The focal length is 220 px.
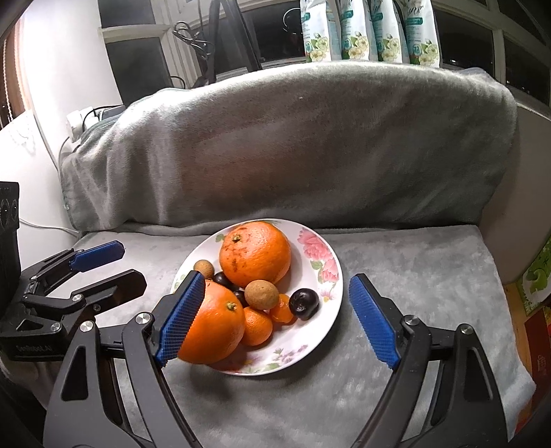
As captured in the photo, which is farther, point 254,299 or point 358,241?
point 358,241

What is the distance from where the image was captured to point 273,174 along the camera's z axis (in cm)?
23.5

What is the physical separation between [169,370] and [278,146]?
262 millimetres

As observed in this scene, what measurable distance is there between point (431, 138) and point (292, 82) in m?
0.149

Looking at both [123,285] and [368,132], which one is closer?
[123,285]

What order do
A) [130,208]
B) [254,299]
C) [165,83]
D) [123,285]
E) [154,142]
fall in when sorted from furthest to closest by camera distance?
[165,83]
[130,208]
[154,142]
[254,299]
[123,285]

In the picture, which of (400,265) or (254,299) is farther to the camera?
(400,265)

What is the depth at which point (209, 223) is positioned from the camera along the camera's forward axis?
314mm

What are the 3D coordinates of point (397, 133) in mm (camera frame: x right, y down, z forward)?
(119, -87, 172)

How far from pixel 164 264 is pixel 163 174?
0.129m

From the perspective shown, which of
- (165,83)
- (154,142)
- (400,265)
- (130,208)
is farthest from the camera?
(165,83)

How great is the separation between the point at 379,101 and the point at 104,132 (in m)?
0.385

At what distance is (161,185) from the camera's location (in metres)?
0.276

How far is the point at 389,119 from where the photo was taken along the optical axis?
0.166 metres

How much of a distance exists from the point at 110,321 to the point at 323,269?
29.9 cm

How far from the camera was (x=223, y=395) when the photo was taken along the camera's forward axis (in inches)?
5.71

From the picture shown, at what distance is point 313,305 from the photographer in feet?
0.563

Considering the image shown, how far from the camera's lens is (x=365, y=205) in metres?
0.238

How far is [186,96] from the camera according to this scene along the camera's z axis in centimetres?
19.7

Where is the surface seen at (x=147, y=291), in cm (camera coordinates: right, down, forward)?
(-17.6, 9.4, 25.1)

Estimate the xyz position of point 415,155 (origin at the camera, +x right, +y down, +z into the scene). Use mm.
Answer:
(145, -69, 181)

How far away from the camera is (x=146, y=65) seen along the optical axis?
2.030ft

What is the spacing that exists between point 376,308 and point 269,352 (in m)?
0.115
